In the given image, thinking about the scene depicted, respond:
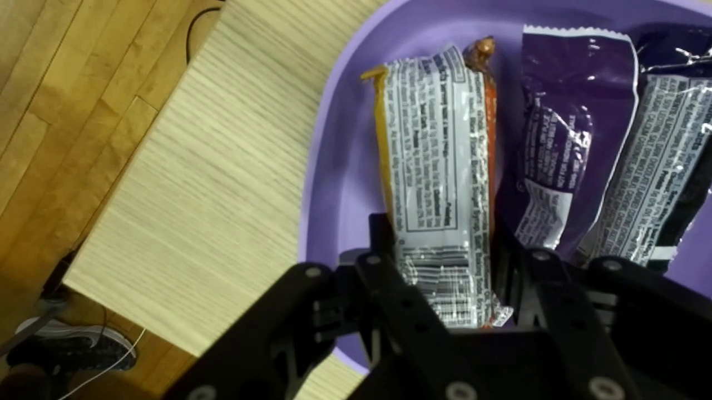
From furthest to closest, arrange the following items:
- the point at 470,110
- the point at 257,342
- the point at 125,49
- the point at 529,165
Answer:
1. the point at 125,49
2. the point at 529,165
3. the point at 470,110
4. the point at 257,342

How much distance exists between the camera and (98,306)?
1.062 m

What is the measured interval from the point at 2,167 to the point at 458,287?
3.944 ft

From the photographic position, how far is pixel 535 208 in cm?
16.3

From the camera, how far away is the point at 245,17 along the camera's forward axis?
6.55 inches

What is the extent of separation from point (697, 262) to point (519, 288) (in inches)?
4.72

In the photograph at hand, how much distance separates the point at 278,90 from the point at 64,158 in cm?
101.6

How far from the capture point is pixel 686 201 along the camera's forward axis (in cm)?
15.8

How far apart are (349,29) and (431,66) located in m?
0.046

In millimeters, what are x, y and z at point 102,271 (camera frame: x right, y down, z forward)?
(-132, 39, 207)

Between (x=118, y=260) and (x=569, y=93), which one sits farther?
(x=118, y=260)

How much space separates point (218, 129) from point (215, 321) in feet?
0.344

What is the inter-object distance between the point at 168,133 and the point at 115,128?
88.5cm

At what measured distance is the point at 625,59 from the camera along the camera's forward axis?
145 millimetres

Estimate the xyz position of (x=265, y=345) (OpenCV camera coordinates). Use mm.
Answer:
(-21, 33, 89)

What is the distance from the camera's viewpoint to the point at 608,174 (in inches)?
5.99

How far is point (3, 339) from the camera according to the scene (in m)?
1.135

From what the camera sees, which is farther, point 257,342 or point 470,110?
point 470,110

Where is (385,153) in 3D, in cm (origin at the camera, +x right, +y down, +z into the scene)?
(0.9, -1.5, 14.8)

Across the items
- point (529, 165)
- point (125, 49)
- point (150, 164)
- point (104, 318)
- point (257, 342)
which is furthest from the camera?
point (104, 318)

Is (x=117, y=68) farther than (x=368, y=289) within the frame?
Yes

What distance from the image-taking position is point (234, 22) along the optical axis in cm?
16.7

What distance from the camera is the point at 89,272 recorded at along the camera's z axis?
0.681 ft
